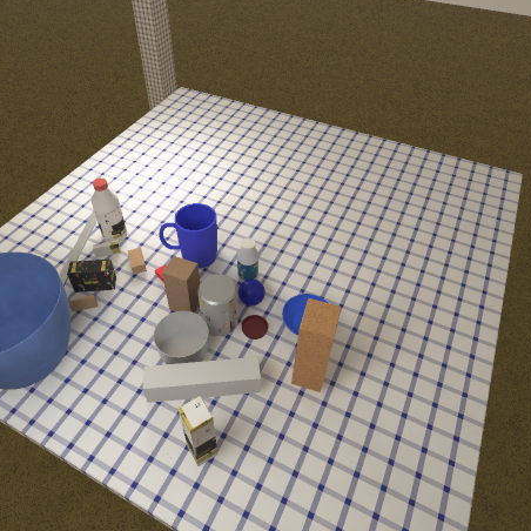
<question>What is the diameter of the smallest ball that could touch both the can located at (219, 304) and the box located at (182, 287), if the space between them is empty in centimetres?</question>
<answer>2</answer>
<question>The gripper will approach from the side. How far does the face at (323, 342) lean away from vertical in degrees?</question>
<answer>0</answer>
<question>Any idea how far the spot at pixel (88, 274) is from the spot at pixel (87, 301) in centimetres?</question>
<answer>6</answer>
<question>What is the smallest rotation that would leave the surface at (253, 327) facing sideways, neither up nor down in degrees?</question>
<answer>89</answer>
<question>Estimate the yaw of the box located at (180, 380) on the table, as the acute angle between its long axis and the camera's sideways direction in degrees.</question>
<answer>7</answer>
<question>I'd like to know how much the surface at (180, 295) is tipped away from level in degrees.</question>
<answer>90</answer>
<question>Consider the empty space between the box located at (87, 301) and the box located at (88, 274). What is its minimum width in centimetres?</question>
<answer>4</answer>
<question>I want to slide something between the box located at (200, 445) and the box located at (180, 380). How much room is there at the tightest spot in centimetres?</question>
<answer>7</answer>
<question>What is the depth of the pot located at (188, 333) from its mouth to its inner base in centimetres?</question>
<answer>6</answer>
